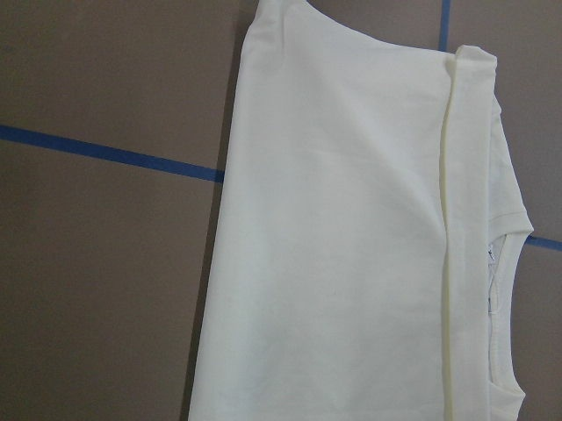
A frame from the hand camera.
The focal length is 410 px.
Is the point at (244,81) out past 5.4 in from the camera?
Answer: yes
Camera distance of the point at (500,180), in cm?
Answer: Somewhere near 42.1 cm.
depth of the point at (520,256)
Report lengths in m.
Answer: The point at (520,256) sits about 0.423 m away.
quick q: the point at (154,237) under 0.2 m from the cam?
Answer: no
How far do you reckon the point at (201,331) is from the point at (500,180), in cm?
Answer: The distance is about 33.1 cm.
